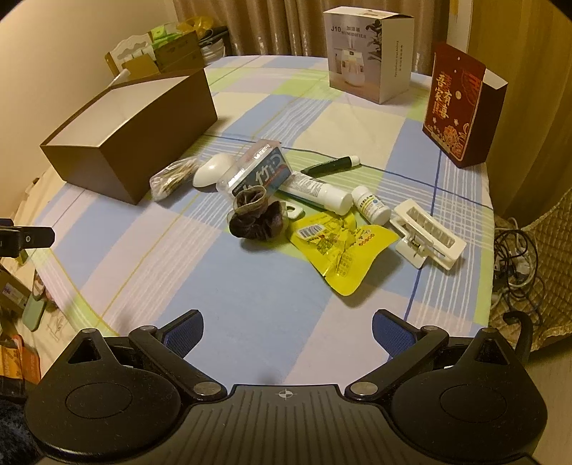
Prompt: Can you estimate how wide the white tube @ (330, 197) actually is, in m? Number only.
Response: 0.029

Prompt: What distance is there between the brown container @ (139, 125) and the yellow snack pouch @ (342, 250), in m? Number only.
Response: 0.332

